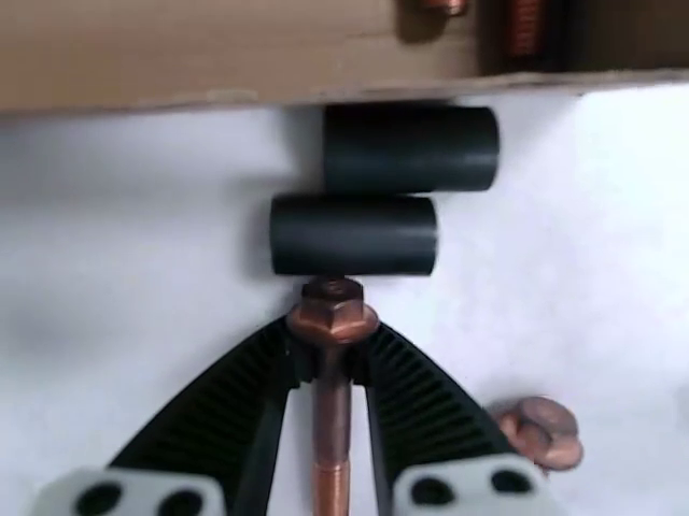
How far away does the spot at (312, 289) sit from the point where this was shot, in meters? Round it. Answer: Approximately 0.12 m.
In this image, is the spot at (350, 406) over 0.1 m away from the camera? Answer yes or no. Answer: Yes.
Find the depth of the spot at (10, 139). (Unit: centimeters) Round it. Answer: Approximately 12 cm.
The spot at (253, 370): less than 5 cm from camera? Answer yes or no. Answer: No.
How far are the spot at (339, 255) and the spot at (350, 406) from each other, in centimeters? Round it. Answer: Approximately 4 cm.
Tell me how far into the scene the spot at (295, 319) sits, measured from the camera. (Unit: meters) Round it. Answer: Approximately 0.12 m.
